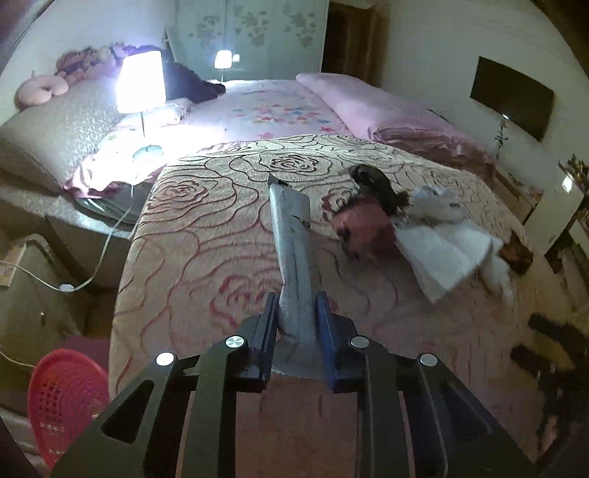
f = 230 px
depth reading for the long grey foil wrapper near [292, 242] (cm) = 14.8
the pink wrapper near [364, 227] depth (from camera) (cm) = 15.0
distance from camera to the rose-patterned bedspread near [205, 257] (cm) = 16.5
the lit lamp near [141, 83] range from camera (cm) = 41.2
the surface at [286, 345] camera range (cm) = 10.8
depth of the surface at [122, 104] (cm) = 41.8
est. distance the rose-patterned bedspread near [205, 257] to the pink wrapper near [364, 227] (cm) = 11.8
